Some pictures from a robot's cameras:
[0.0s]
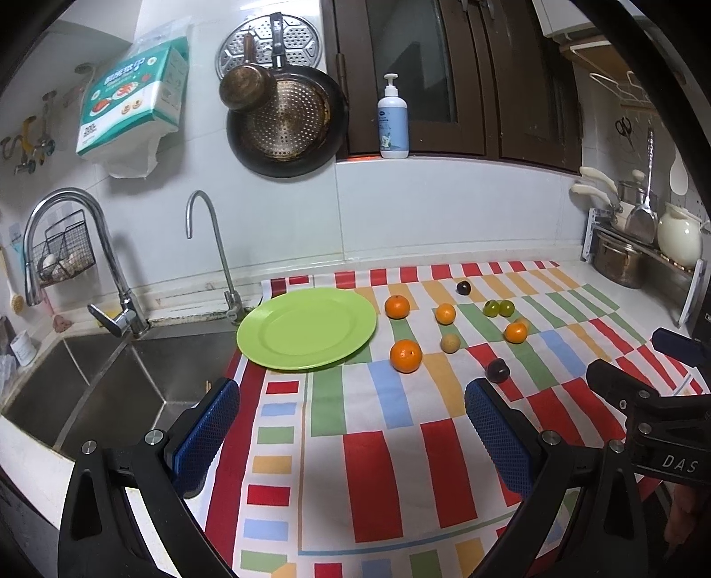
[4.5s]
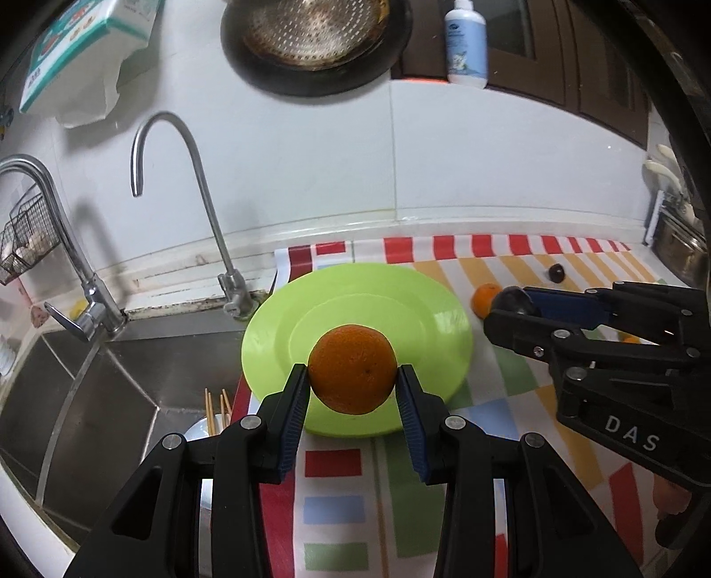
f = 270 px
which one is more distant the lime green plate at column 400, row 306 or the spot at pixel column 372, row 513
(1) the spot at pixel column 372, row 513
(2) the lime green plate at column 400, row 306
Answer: 2
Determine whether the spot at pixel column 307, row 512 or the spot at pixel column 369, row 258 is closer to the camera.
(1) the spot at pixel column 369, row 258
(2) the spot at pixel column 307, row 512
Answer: 2
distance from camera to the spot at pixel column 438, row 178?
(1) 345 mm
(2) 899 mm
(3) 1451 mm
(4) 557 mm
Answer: 1
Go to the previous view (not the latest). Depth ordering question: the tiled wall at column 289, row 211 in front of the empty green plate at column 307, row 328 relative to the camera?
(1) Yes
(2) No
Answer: 2
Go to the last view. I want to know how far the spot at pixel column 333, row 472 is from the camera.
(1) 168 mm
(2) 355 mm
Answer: 1
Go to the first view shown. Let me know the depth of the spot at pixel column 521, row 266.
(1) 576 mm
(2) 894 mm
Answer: 1
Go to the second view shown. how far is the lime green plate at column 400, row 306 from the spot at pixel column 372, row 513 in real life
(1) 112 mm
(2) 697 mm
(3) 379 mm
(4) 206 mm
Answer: 4
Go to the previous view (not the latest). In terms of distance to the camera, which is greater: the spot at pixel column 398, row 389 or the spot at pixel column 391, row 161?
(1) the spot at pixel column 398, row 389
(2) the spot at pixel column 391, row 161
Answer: 2
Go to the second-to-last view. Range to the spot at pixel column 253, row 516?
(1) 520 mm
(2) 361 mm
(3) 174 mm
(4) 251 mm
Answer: 3
